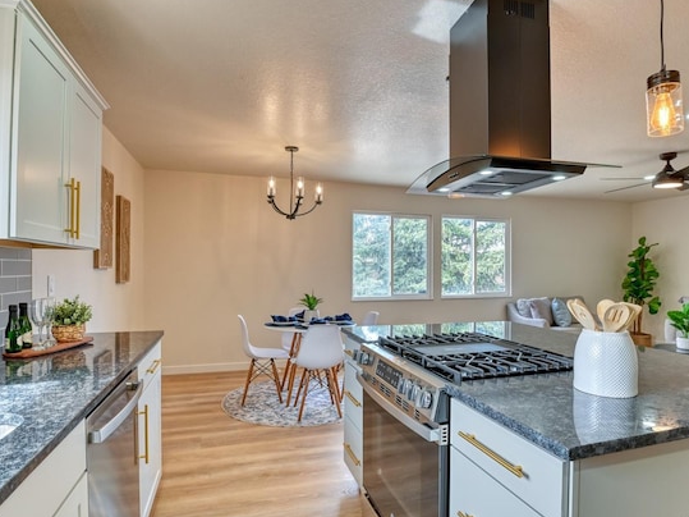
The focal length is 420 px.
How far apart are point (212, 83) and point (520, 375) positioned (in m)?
2.32

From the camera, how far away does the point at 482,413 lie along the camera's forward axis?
1194 millimetres

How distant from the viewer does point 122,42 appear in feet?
6.91

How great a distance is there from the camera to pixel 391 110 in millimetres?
2957

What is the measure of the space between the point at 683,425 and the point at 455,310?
506 cm

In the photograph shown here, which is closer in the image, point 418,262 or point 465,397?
point 465,397

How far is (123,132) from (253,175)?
5.81 ft

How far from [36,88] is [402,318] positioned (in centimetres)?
488

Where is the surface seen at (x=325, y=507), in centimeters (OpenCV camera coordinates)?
(-10, 136, 229)

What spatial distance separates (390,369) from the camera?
171 centimetres

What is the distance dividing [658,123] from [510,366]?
1067 millimetres

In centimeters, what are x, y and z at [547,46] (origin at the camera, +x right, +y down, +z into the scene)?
(84, -88, 171)

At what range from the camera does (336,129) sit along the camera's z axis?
11.1 ft

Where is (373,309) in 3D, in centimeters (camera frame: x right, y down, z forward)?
(41, 69, 568)

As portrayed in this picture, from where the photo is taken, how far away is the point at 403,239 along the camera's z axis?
5852 millimetres

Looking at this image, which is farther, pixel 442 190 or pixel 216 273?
pixel 216 273

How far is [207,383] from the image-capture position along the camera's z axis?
4650mm

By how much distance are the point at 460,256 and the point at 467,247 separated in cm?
17

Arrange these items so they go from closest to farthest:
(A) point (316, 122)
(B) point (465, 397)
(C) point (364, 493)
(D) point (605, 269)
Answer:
(B) point (465, 397) → (C) point (364, 493) → (A) point (316, 122) → (D) point (605, 269)

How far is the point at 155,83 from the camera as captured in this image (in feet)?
8.47

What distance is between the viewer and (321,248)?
17.9 feet

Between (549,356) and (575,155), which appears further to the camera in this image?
(575,155)

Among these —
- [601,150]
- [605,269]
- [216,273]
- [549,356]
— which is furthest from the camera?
[605,269]
